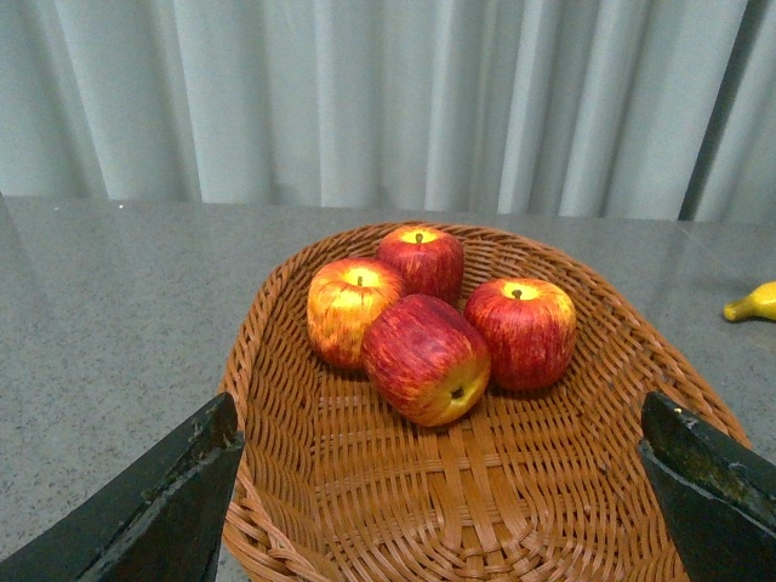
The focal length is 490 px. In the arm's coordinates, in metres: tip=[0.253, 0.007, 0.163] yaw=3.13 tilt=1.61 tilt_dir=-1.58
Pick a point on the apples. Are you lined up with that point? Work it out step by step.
Apples: at (424, 358)
Going straight down, the gripper lands: below the picture
Gap right in the picture ≈ 0.011 m
Gap up in the picture ≈ 0.130 m
Picture right, in the arm's axes = (cos(yaw), sin(yaw)) = (cos(3.13), sin(3.13)) = (-1.000, 0.012)
Picture up, in the arm's axes = (-sin(yaw), cos(yaw)) = (-0.012, -1.000)
Move = gap right × picture right + gap up × picture up = 0.011 × (-1.000, 0.012) + 0.130 × (-0.012, -1.000) = (-0.013, -0.130) m
Goal = tip + move = (0.253, 0.007) + (-0.013, -0.130) = (0.240, -0.123) m
Distance to move = √((-0.013)² + (-0.130)²) = 0.131 m
Lined up (within 0.02 m)? 0.131 ≥ 0.02, so no
